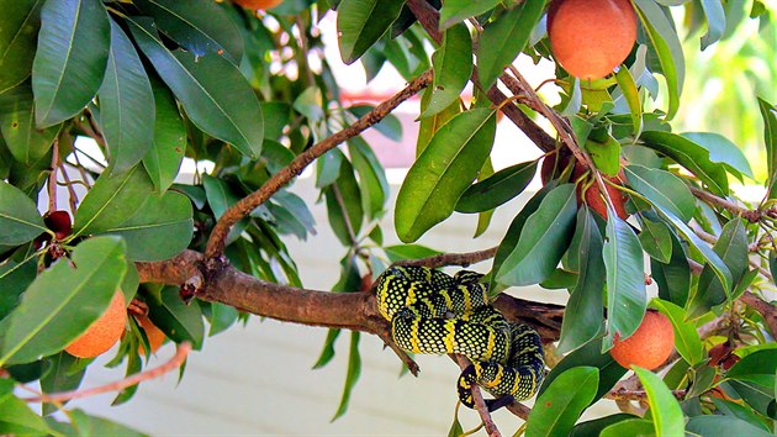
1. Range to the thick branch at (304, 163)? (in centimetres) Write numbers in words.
One hundred thirty-seven centimetres
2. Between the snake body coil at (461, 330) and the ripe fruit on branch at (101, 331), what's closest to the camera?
The ripe fruit on branch
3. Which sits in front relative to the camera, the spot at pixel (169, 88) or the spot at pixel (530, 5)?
The spot at pixel (530, 5)
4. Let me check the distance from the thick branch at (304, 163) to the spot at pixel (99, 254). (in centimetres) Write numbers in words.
Forty-two centimetres
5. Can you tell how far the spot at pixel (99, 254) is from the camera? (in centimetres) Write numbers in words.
Ninety-eight centimetres
